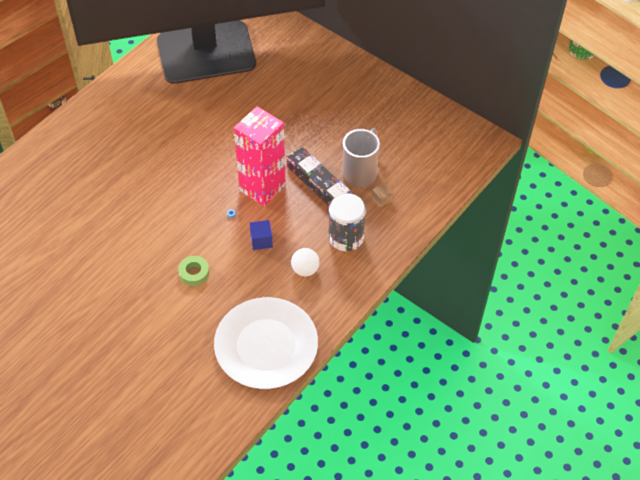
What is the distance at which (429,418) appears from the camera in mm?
2991

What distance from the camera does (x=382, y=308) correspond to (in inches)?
125.82

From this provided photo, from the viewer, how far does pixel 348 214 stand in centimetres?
210.9

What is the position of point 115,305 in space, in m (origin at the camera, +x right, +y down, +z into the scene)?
(-0.412, 0.132, 2.113)

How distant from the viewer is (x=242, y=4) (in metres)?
2.409

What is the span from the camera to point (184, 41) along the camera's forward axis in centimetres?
251.9

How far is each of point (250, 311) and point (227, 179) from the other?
34.7cm

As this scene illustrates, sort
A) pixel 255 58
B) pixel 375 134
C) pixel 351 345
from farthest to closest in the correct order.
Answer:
pixel 351 345, pixel 255 58, pixel 375 134

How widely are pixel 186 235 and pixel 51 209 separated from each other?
0.988ft

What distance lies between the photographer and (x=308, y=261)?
2.113 metres

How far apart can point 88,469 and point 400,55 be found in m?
1.172

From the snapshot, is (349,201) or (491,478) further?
(491,478)

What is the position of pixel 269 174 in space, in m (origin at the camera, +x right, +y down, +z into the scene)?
(-0.105, -0.137, 2.189)

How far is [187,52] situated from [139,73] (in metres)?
0.125

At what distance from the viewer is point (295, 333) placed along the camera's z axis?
2072mm

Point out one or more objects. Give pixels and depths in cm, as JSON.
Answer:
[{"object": "block", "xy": [382, 195], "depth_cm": 223.5}, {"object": "ball", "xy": [305, 262], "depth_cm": 211.2}]

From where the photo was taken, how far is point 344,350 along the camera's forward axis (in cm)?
311.3

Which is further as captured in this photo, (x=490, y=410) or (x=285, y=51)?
(x=490, y=410)
